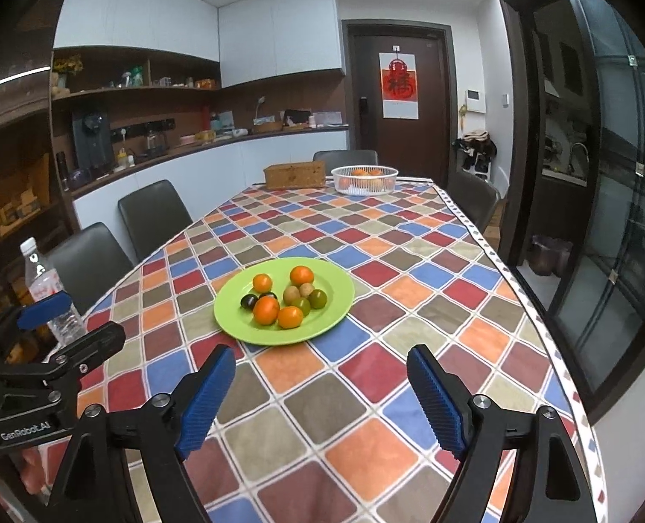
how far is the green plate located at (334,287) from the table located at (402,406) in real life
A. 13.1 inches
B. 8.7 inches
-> B
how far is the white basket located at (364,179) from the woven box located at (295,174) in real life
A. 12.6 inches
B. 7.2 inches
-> A
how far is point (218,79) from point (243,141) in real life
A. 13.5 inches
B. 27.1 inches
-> B
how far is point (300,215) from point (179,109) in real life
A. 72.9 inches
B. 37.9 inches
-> A
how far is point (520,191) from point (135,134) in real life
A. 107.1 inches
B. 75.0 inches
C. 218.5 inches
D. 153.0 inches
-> A
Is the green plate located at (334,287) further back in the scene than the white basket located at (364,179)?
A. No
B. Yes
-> A
